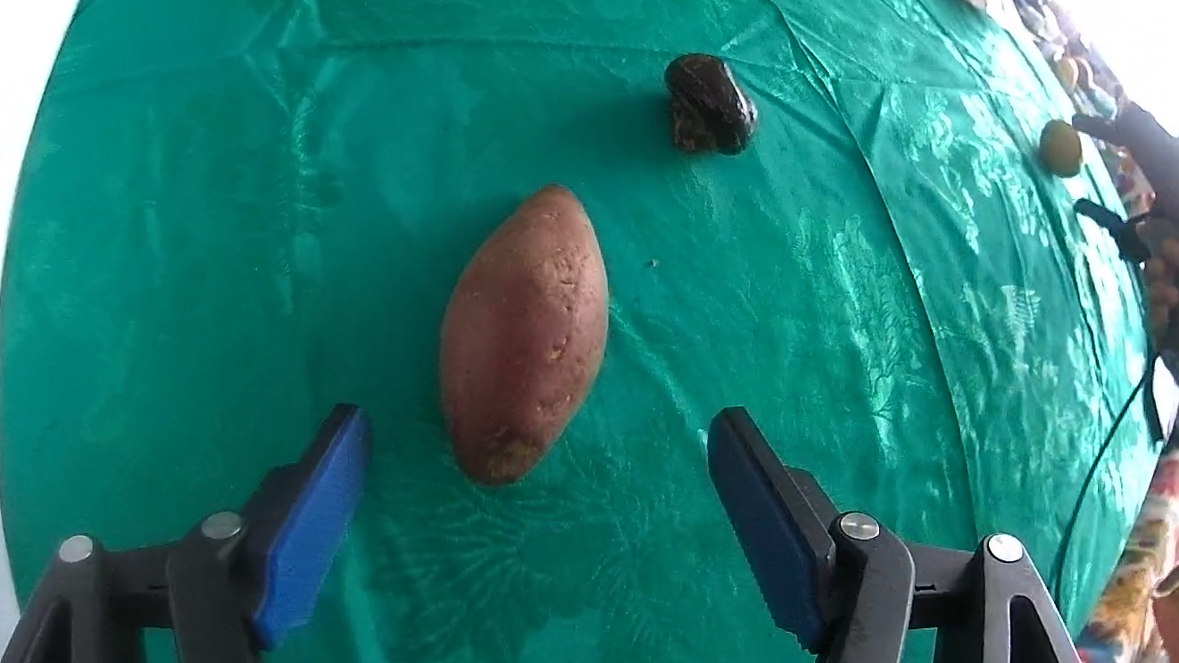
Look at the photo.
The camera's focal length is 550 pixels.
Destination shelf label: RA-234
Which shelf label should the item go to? The item should go to shelf RA-234.
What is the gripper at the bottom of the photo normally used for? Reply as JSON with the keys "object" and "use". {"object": "gripper", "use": "grasping and holding things"}
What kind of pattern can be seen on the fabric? The fabric has a leafy, plant-like pattern with a slight sheen.
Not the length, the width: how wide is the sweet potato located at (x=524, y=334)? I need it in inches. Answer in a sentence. Side to side, the width of the sweet potato located at (x=524, y=334) is about 1.5 inches.
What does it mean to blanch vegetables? Boil them briefly, then cool them in ice water.
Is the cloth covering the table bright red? No, the cloth is green.
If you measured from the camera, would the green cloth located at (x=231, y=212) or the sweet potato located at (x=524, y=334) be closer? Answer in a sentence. Between the green cloth located at (x=231, y=212) and the sweet potato located at (x=524, y=334), the one more in the foreground is the sweet potato.
